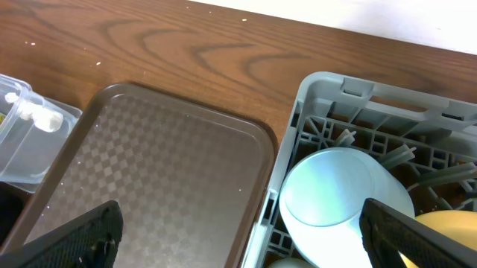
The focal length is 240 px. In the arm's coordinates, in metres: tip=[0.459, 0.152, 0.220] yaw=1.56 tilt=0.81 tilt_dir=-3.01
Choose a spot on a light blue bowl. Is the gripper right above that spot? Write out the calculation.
Light blue bowl: at (336, 197)
Going straight down, the gripper lands at: (256, 224)
Offset right in the picture ≈ 0.068 m
Offset up in the picture ≈ 0.022 m
Picture right, in the arm's axes = (cos(yaw), sin(yaw)) = (cos(1.56), sin(1.56)) = (0.011, 1.000)
Picture up, in the arm's axes = (-sin(yaw), cos(yaw)) = (-1.000, 0.011)
Move = offset right × picture right + offset up × picture up = 0.068 × (0.011, 1.000) + 0.022 × (-1.000, 0.011) = (-0.021, 0.068) m
Goal = tip + move = (0.459, 0.152) + (-0.021, 0.068) = (0.438, 0.220) m
Length of the move = √((-0.021)² + 0.068²) = 0.071 m
Lined up (within 0.02 m)? 0.071 ≥ 0.02, so no
